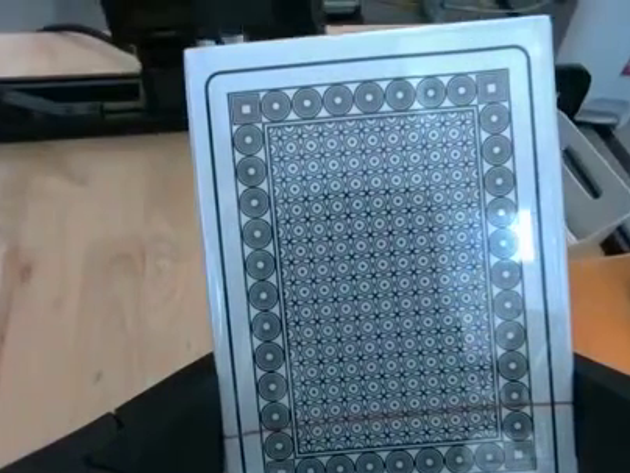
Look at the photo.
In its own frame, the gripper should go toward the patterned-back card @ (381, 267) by 4 mm left and 25 mm up.
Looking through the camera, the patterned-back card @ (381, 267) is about 94 mm away.
